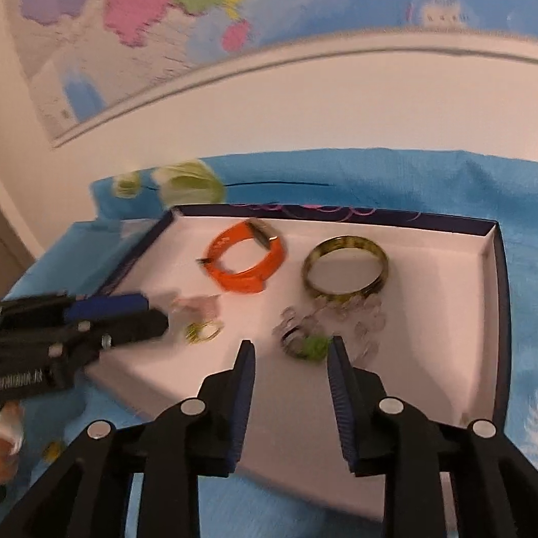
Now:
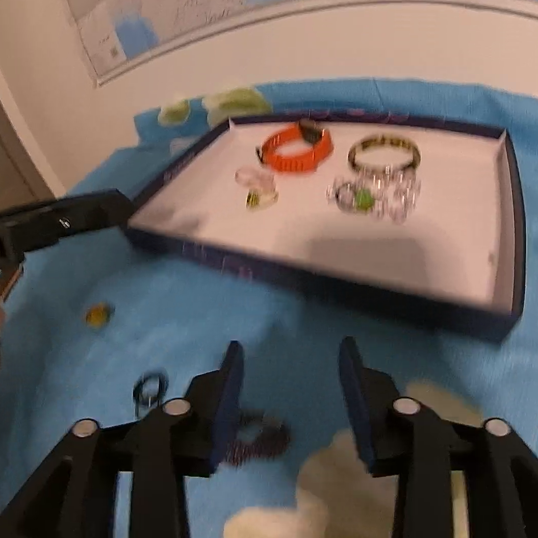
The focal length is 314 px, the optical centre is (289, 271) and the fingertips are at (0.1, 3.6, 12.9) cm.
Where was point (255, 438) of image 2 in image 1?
out of view
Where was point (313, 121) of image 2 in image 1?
[262, 219]
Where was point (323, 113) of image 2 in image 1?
[274, 206]
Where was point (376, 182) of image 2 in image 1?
[333, 312]
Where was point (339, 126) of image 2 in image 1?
[293, 224]
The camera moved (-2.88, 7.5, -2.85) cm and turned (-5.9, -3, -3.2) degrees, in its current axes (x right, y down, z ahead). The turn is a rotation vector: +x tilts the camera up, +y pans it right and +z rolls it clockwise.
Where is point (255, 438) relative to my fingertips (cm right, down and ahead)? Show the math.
In image 1: out of view, so can't triangulate
Depth by eye ≈ 13.0 cm
Right of the camera ≈ -1.6 cm
Down from the camera ≈ 7.7 cm
From the fingertips = (right, down, depth) − fingertips = (-1.6, 7.7, 13.0) − (0.1, 3.6, 12.9) = (-1.7, 4.1, 0.1) cm
Is that point where the fingertips would close? no
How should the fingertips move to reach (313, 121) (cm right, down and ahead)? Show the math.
In image 1: (262, 219)
Lens distortion: too large to triangulate
Depth by eye ≈ 28.5 cm
Right of the camera ≈ 2.3 cm
Down from the camera ≈ -14.9 cm
From the fingertips = (right, down, depth) − fingertips = (2.3, -14.9, 28.5) − (0.1, 3.6, 12.9) = (2.2, -18.5, 15.6) cm
Is that point where the fingertips would close? no
